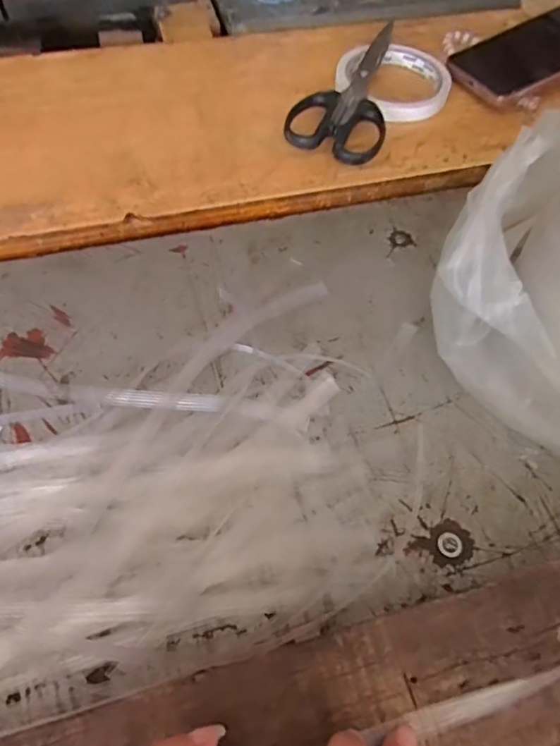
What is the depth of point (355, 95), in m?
0.43
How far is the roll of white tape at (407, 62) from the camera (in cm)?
45.5
